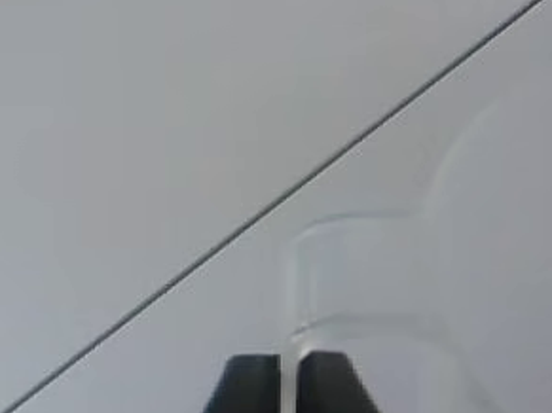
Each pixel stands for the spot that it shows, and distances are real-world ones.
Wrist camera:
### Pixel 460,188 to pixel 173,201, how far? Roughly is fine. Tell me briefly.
13 cm

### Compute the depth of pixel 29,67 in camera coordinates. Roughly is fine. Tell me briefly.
Looks like 50 cm.

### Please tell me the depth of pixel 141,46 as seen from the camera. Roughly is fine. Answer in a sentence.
It's roughly 49 cm from the lens.

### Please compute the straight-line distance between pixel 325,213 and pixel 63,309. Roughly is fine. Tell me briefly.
approx 13 cm

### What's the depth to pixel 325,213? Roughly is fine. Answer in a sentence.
The camera is 44 cm from pixel 325,213.

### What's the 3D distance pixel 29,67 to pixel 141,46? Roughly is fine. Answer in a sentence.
I'd say 6 cm.

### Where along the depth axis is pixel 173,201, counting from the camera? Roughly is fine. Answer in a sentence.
The depth is 46 cm.

